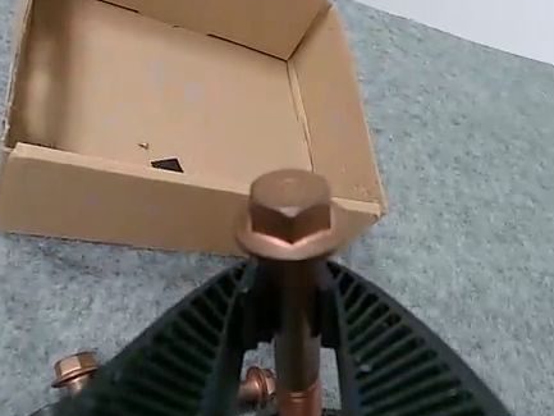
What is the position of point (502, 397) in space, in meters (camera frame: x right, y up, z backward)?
(0.140, -0.118, -0.363)

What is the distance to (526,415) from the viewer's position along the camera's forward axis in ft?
1.19

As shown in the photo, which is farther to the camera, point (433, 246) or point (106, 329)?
point (433, 246)

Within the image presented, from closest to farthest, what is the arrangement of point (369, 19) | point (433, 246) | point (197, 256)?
point (197, 256) < point (433, 246) < point (369, 19)

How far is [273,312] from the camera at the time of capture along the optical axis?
0.12m

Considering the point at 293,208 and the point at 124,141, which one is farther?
the point at 124,141

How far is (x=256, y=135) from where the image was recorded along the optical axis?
1.282 feet

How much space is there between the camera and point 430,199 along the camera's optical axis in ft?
1.45

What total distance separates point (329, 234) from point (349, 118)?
0.796 feet

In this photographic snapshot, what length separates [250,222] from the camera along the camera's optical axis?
0.12 metres

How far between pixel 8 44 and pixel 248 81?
0.15 m

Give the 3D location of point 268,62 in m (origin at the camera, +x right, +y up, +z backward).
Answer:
(-0.007, 0.109, -0.428)

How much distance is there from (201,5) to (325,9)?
0.08 metres

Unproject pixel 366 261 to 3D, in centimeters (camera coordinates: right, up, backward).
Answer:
(5.9, -3.5, -38.1)

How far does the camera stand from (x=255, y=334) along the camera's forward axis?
0.12 meters

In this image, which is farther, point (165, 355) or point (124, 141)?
point (124, 141)

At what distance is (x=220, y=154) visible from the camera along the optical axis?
37.3 cm

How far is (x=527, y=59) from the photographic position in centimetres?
64.5

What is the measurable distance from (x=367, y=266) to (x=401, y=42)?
27.3cm

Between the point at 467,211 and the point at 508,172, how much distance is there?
8.4cm

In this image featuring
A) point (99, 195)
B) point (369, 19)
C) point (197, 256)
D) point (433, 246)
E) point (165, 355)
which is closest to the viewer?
point (165, 355)

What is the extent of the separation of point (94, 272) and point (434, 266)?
8.93 inches

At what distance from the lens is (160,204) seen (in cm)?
26.8
